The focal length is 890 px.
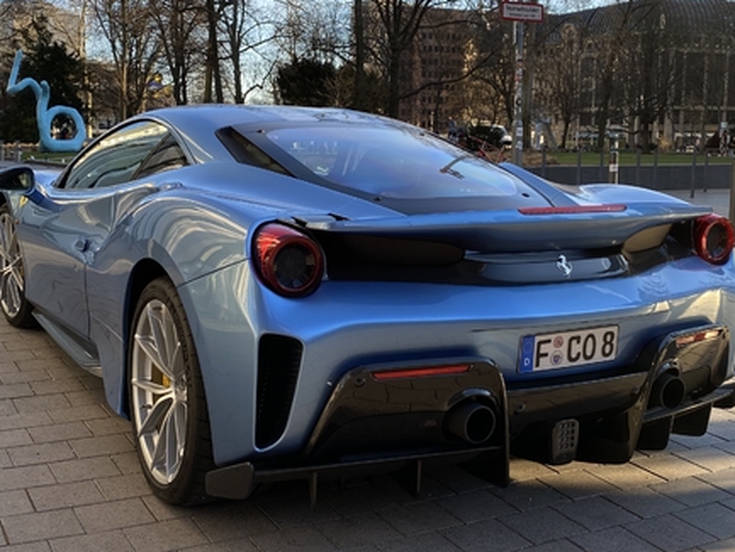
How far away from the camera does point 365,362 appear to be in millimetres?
2491

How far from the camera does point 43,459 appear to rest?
362cm

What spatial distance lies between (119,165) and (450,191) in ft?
5.80

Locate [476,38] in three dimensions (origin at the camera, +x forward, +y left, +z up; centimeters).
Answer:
(3804, -473, 1034)

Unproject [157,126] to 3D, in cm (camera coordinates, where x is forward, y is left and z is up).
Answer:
(399, 94, 67)

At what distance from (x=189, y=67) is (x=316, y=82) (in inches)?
269

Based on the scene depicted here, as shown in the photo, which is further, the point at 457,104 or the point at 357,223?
the point at 457,104

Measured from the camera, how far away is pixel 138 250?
3.26 metres

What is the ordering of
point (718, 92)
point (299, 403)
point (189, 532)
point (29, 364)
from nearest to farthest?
point (299, 403) → point (189, 532) → point (29, 364) → point (718, 92)

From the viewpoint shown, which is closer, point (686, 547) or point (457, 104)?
point (686, 547)

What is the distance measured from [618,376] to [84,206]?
2.56 m

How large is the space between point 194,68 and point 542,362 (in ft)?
114

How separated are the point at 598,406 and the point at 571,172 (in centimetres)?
2238

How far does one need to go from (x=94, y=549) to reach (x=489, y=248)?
1.56 m

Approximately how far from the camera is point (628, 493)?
11.0 ft

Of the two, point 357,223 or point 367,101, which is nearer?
point 357,223

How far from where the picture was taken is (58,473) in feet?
11.4

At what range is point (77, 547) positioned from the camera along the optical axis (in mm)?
2867

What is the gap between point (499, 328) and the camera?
261cm

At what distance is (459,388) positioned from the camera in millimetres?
2552

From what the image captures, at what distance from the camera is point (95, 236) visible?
12.5 ft

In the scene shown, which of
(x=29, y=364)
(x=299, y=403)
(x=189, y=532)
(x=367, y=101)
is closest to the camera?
(x=299, y=403)

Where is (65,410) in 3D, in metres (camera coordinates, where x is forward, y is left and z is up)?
(4.24, 1.41, -0.62)
